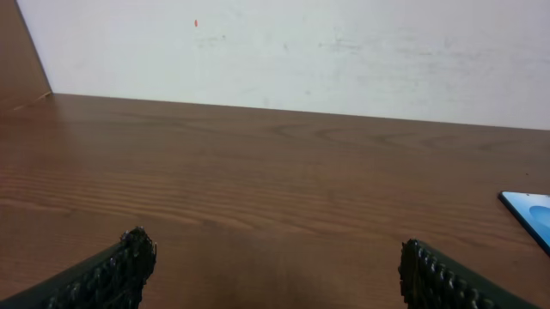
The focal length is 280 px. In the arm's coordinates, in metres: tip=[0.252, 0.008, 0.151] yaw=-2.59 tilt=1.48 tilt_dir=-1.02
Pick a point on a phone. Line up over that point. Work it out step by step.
Phone: pixel (528, 205)
Going straight down, the gripper lands: below the image
Error right in the image ≈ 0.343 m
Error up in the image ≈ 0.218 m
Image right, in the arm's axes = (cos(yaw), sin(yaw)) = (cos(-2.59), sin(-2.59)) = (-0.852, -0.524)
Image up, in the arm's axes = (-sin(yaw), cos(yaw)) = (0.524, -0.852)
Move = error right · image right + error up · image up = 0.343 · (-0.852, -0.524) + 0.218 · (0.524, -0.852) = (-0.178, -0.365) m
Target = tip + move = (0.252, 0.008) + (-0.178, -0.365) = (0.074, -0.357) m
Distance to move = √((-0.178)² + (-0.365)²) = 0.406 m
Lined up to begin with (within 0.02 m)? 0.406 ≥ 0.02, so no
